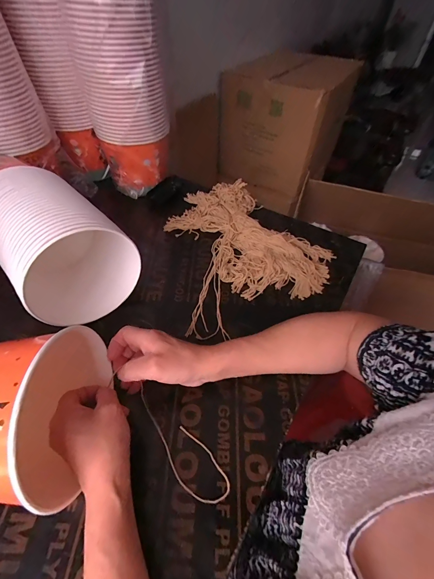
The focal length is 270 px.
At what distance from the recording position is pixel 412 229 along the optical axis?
1102 millimetres

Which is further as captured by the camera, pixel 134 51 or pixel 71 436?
pixel 134 51

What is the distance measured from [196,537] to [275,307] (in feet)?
1.045

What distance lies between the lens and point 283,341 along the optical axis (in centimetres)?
33.8

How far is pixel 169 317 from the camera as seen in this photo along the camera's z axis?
17.43 inches

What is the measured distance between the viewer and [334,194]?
1038 mm

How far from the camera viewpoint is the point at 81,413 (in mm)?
278

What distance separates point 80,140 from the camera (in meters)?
0.647

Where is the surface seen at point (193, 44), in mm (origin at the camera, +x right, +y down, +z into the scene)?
(-90, -929, 1009)

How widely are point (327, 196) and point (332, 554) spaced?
3.600 ft

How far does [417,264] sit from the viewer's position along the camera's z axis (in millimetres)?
1247

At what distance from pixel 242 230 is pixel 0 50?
0.511m

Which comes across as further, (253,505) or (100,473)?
(253,505)

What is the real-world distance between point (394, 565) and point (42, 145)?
0.779m

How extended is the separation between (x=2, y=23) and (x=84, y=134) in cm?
21.1

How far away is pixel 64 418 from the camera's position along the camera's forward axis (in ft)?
0.877

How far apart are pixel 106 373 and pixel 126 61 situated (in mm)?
527

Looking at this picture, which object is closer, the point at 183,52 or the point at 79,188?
the point at 79,188

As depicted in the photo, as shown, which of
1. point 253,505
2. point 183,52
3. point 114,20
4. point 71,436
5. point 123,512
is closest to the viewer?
point 123,512

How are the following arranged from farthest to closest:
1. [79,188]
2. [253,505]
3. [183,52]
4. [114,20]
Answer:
1. [183,52]
2. [79,188]
3. [114,20]
4. [253,505]

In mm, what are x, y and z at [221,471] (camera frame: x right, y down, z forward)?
(5, 211, 308)

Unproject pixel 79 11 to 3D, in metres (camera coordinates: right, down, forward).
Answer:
(-0.221, -0.446, 0.427)

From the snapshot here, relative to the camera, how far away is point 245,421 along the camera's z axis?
0.345 m
